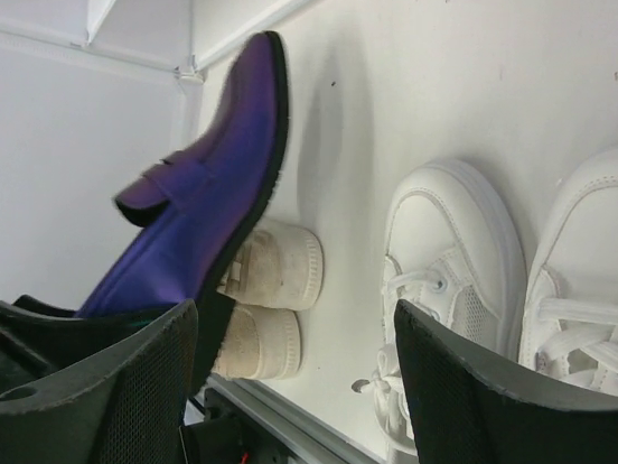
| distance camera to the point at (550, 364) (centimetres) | 18.4 |
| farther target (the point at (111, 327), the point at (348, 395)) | point at (348, 395) |
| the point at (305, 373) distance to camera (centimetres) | 43.3 |
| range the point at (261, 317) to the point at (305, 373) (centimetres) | 7.2 |
